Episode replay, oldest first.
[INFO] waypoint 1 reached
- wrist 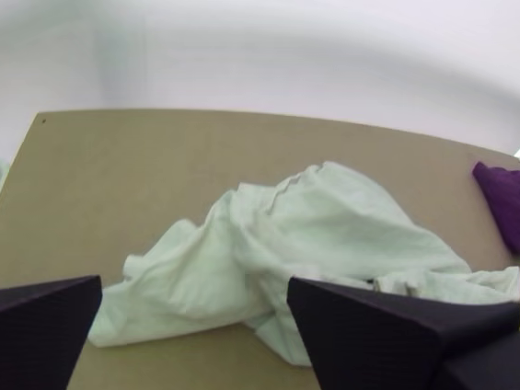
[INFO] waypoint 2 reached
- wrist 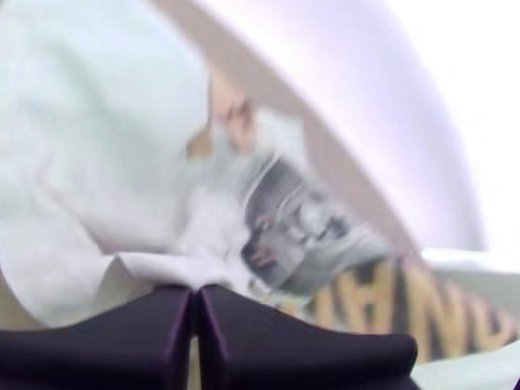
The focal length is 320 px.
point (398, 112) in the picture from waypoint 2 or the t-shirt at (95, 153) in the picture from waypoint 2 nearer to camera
the t-shirt at (95, 153) in the picture from waypoint 2
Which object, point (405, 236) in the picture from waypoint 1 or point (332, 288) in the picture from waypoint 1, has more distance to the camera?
point (405, 236) in the picture from waypoint 1
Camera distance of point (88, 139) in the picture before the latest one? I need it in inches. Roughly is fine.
17 inches
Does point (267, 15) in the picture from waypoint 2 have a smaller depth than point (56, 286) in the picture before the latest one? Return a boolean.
false
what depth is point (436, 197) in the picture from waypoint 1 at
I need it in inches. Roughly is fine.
20 inches
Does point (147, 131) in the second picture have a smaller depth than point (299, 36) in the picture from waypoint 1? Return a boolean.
true
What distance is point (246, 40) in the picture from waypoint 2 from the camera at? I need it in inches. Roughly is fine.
13 inches
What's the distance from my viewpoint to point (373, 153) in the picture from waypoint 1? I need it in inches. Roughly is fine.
21 inches
